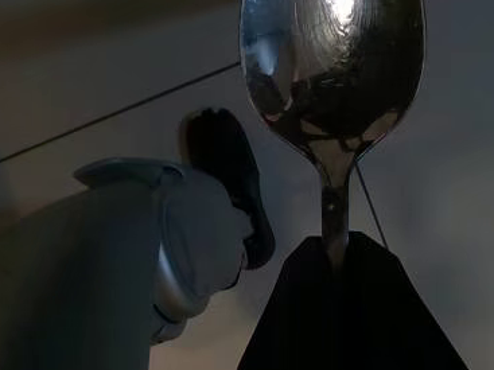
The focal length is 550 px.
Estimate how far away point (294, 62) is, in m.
0.110
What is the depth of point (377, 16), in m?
0.107
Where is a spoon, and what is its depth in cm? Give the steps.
Pixel: (334, 7)
Endpoints: (245, 72), (419, 72)
Size in pixels = 419 - 245 = 174 px
True size ~ 3.6 cm
Distance = focal length * true size / size in pixels = 550 * 3.6 / 174 = 11.4 cm
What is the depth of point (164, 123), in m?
0.638
